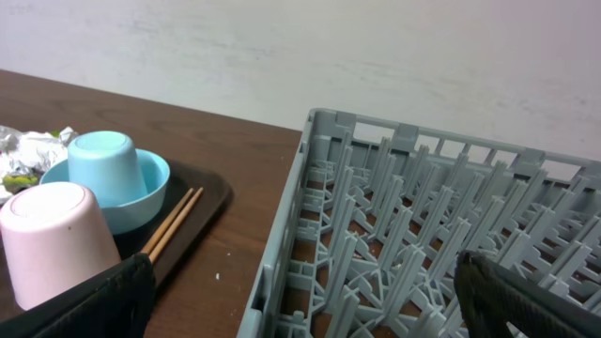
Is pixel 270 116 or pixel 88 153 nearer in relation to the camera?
pixel 88 153

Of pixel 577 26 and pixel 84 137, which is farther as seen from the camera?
pixel 577 26

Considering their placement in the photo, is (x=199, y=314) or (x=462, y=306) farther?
(x=199, y=314)

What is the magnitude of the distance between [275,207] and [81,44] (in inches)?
21.51

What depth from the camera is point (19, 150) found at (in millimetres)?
340

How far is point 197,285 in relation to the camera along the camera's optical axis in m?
0.277

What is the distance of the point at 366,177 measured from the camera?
44.7 cm

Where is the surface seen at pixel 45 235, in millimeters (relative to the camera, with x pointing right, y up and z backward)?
(-170, -46, -204)

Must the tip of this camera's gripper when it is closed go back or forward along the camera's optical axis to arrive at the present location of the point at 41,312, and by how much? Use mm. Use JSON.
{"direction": "back", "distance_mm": 35}

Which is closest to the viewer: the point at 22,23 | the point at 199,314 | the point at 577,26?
the point at 199,314

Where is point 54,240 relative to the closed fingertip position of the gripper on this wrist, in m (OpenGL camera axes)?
(-0.166, -0.015, -0.112)

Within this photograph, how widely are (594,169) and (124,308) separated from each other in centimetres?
53.9

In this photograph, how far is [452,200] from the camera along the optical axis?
40.6 cm

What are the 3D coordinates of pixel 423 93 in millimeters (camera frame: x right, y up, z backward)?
(217, 128, -521)

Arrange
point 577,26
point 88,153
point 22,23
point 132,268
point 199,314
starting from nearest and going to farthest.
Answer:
1. point 132,268
2. point 199,314
3. point 88,153
4. point 577,26
5. point 22,23

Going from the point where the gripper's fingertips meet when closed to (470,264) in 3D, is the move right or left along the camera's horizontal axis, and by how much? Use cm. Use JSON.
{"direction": "right", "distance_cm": 5.0}

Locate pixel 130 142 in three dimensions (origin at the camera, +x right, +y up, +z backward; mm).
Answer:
(-170, 26, -307)

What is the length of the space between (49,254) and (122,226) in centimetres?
9.1

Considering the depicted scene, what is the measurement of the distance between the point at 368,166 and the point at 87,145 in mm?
343

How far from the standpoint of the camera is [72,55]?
24.45 inches

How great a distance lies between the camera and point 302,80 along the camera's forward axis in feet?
1.812

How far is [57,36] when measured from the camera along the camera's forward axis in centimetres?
60.6

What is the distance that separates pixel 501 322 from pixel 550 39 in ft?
1.786

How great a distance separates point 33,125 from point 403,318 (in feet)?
1.959

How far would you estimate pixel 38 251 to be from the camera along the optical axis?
205mm

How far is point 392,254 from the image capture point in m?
0.301

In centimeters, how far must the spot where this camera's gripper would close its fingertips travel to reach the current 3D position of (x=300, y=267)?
20.3
